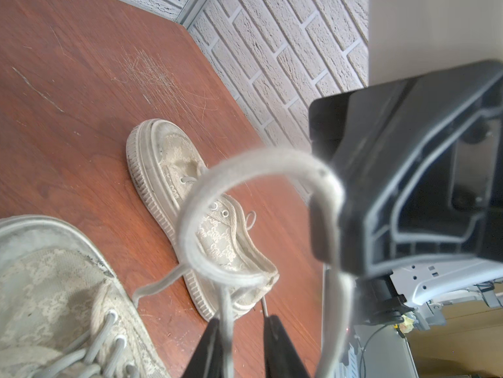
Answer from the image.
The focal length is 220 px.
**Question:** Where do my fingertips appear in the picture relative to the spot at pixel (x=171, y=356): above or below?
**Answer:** The fingertips appear above the spot at pixel (x=171, y=356) in the picture.

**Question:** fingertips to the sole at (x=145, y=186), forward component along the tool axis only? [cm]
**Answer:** Around 16.1 cm forward.

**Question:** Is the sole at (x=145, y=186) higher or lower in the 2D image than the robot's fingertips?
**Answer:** The sole at (x=145, y=186) is higher in the 2D image.

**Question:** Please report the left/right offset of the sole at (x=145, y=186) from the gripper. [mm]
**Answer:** Around 112 mm left.

